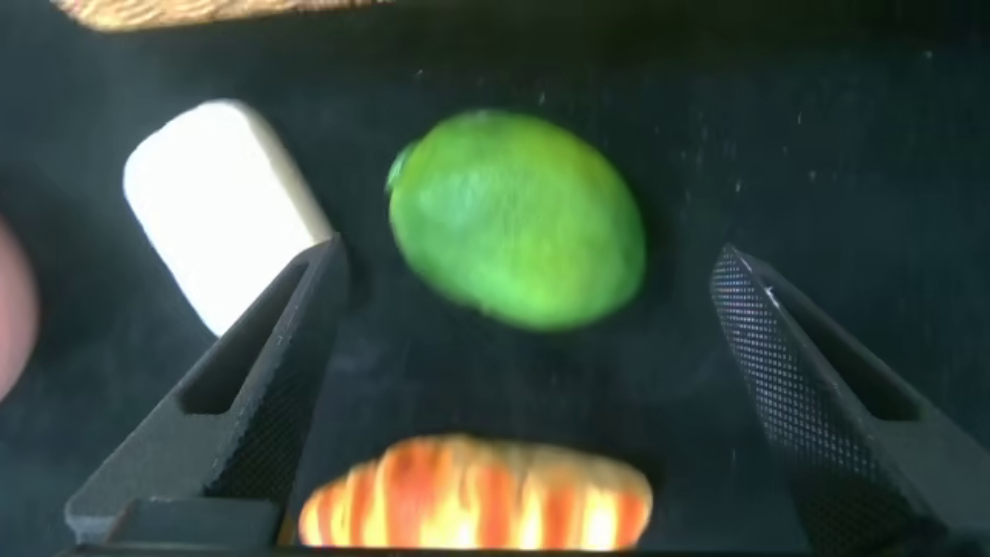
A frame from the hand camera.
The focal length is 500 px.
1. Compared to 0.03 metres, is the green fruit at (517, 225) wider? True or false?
true
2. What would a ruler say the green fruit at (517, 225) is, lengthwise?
8.1 centimetres
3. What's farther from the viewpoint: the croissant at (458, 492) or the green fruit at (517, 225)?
the croissant
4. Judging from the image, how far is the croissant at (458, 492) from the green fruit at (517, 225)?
11.7 centimetres
